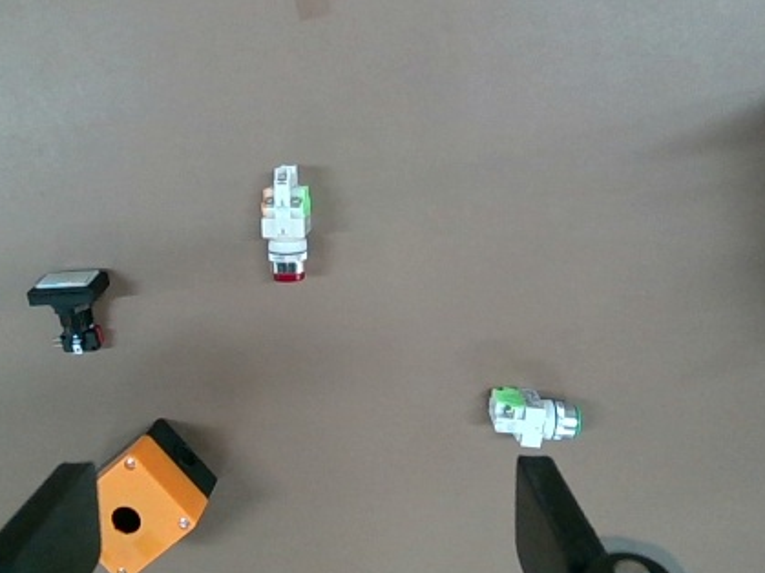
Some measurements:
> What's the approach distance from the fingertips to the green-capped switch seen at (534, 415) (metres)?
Around 0.334m to go.
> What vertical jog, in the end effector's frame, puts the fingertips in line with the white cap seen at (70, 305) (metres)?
Move 0.040m down.
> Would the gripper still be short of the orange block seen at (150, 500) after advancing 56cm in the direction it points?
no
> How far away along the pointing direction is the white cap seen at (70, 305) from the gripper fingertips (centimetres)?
About 35.0cm.
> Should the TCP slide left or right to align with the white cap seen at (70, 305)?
That's left.
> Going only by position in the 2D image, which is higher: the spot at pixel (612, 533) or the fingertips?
In the 2D image, the fingertips appear higher than the spot at pixel (612, 533).
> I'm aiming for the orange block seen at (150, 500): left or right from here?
Left.
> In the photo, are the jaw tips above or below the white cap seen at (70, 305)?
In the photo, the jaw tips are below the white cap seen at (70, 305).
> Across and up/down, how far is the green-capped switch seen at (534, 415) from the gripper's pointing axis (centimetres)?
The gripper should go 13.7cm right and 11.6cm down.
